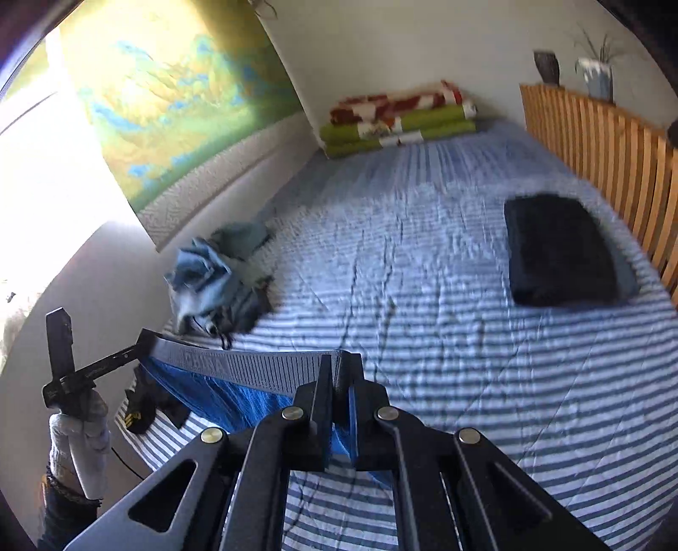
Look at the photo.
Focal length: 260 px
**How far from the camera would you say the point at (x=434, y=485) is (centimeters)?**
Maybe 4.6 centimeters.

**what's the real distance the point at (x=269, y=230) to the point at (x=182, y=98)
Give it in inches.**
That's roughly 28.9 inches.

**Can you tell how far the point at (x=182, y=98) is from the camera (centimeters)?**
Around 69.8 centimeters.

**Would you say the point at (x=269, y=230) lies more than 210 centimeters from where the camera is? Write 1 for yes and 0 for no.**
0

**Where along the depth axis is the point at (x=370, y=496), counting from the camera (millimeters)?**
255 millimeters from the camera.

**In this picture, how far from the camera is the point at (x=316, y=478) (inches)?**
The point at (x=316, y=478) sits about 11.6 inches away.

